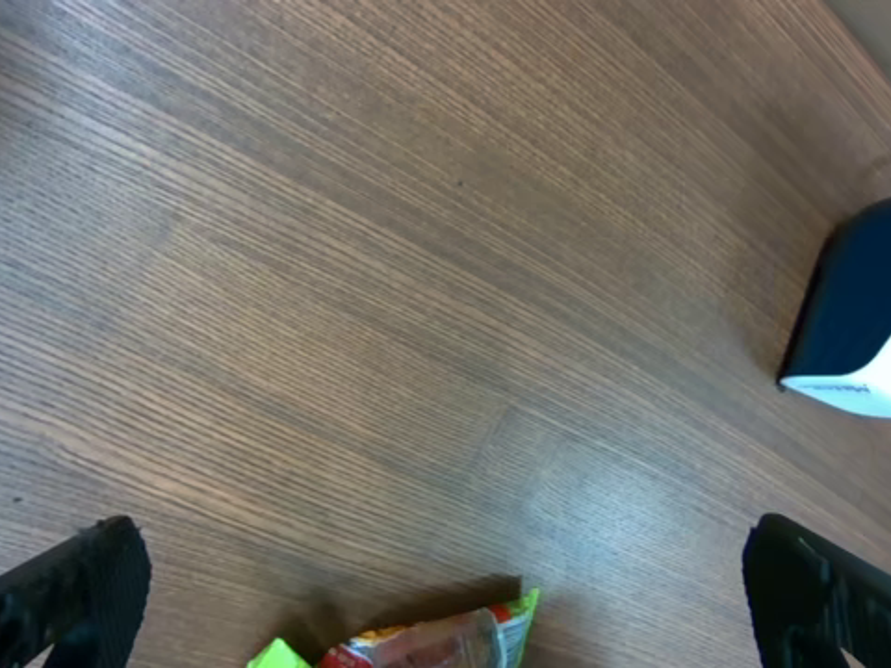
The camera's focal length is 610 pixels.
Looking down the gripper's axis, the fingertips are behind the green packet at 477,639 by 11 cm.
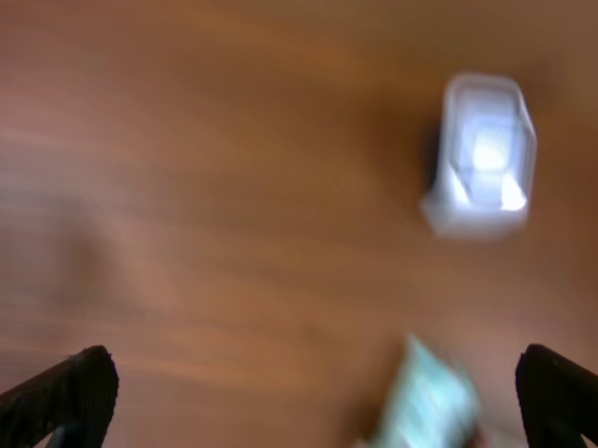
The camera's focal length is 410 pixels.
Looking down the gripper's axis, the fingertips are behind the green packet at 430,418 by 19 cm.
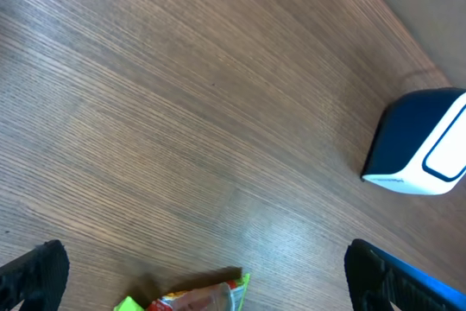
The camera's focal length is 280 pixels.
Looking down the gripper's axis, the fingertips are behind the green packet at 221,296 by 11 cm.
